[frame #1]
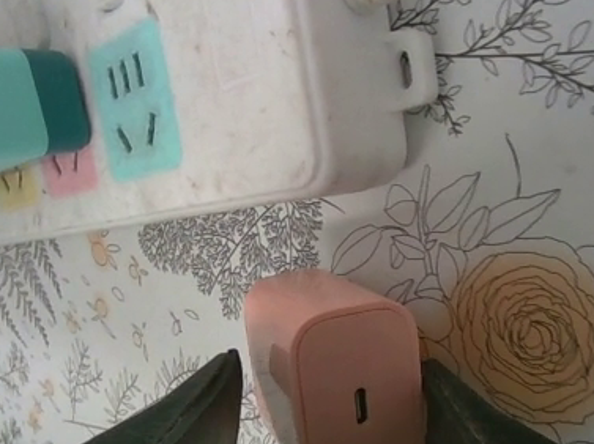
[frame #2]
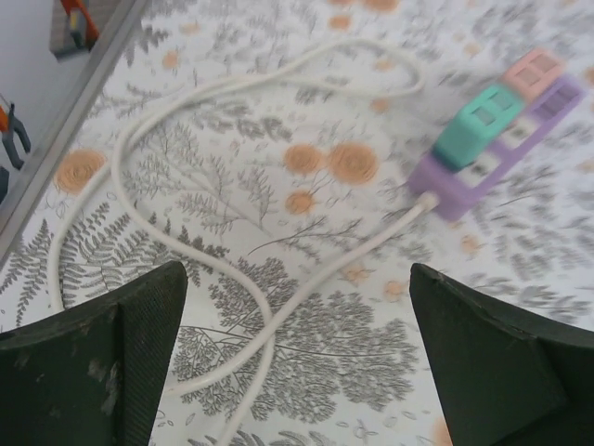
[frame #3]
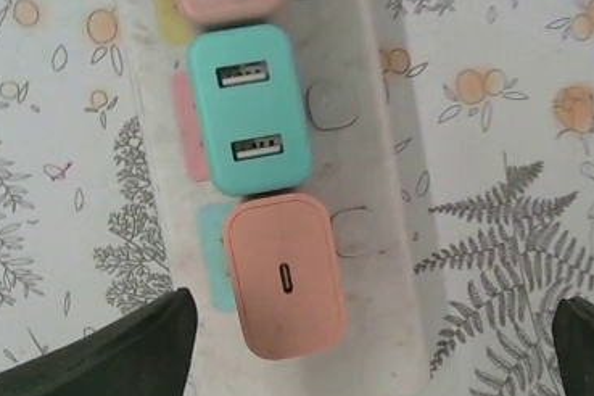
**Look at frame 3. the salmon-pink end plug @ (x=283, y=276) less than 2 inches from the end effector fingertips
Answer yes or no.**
yes

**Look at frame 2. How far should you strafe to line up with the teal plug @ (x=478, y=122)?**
4.3 inches right or so.

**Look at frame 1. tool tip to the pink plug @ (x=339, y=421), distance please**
Looks like 1.1 inches.

